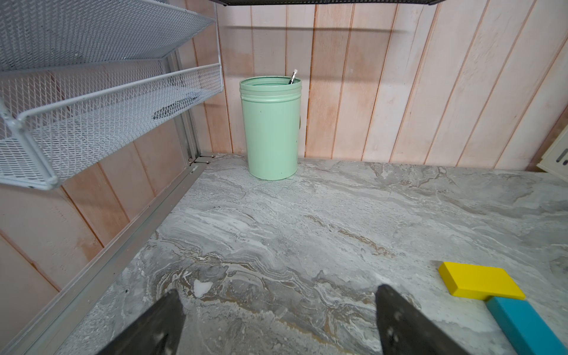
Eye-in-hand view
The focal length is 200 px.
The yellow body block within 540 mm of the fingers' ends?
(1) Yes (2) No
1
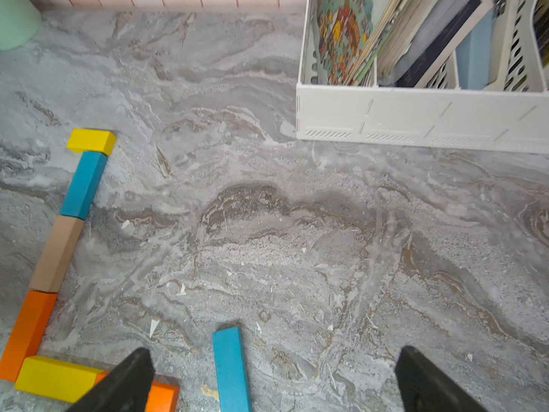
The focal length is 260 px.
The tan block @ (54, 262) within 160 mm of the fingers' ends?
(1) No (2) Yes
1
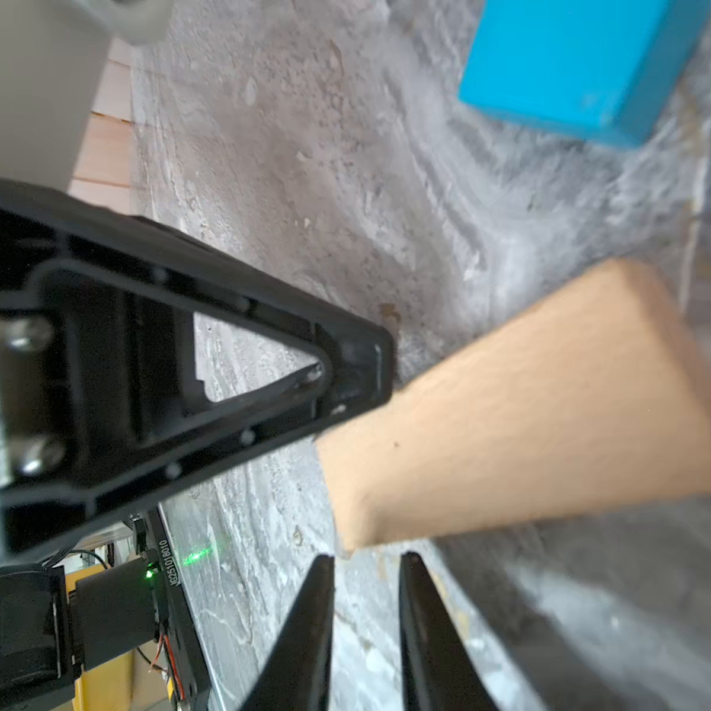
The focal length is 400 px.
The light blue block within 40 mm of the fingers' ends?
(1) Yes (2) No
2
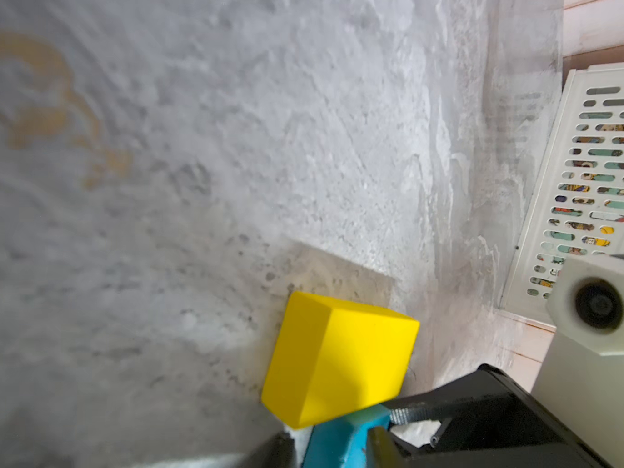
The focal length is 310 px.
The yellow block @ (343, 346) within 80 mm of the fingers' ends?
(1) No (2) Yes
2
